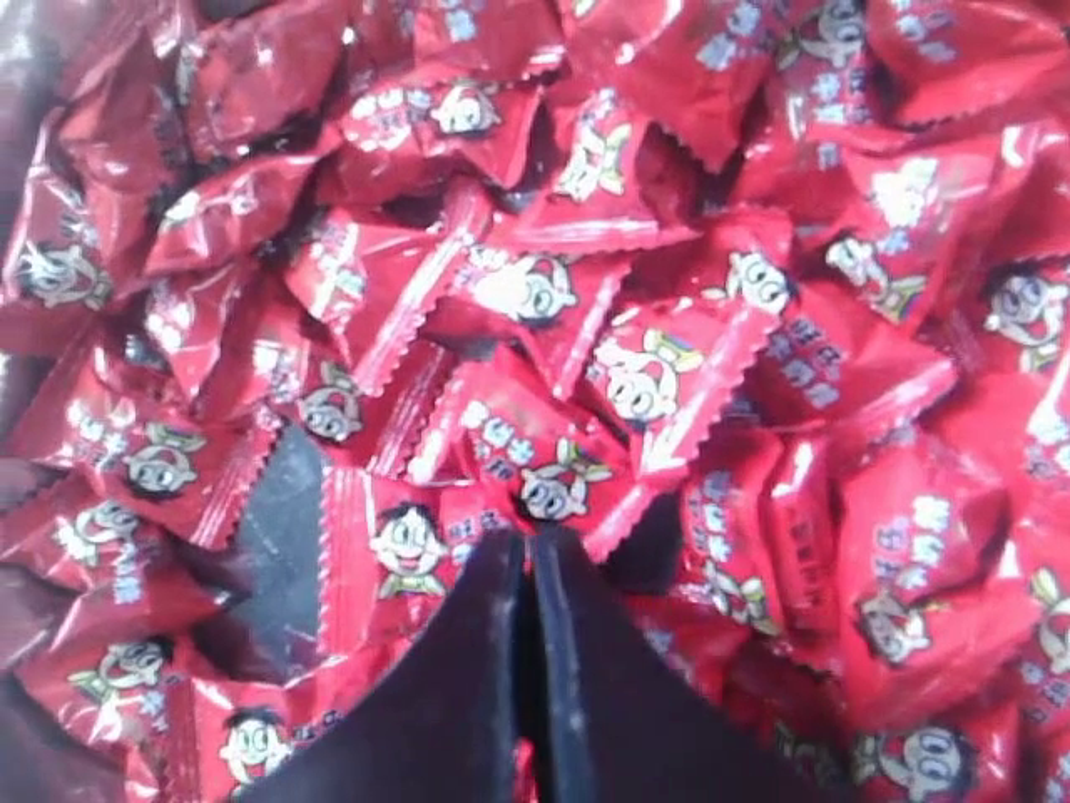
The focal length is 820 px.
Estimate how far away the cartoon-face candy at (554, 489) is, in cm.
12.8
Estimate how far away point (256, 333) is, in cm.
14.6
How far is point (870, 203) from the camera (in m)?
0.12
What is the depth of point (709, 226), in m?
0.13
